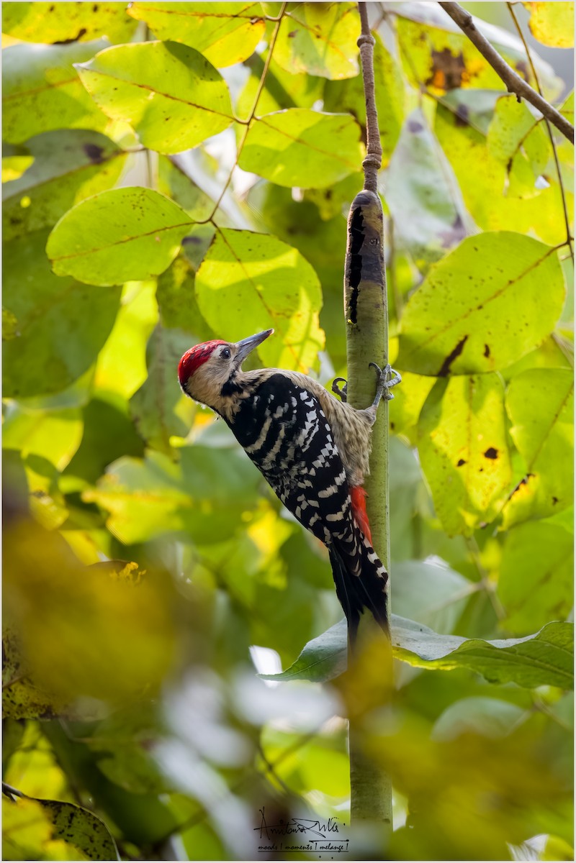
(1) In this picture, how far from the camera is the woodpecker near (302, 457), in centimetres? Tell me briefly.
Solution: Around 64.8cm.
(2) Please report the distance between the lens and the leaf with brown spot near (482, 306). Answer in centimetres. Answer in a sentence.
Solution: The camera is 63.0cm from the leaf with brown spot near (482, 306).
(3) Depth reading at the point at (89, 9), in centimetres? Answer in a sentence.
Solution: I'd estimate 68.4cm.
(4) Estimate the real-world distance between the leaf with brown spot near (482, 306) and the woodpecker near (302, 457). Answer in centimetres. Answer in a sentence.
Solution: I'd say 12.0cm.
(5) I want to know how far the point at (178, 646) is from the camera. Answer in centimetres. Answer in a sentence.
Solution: The depth is 55.7cm.
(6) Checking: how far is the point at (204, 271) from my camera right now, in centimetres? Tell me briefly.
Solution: 63.0cm.
